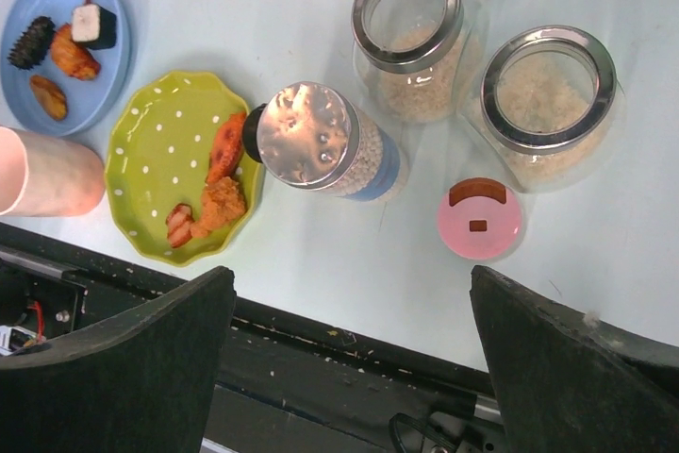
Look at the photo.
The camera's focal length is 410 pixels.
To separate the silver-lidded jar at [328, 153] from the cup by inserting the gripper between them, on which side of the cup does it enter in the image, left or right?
right
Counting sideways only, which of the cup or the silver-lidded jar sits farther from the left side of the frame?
the silver-lidded jar
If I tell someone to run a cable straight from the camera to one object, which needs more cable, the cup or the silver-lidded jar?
the cup
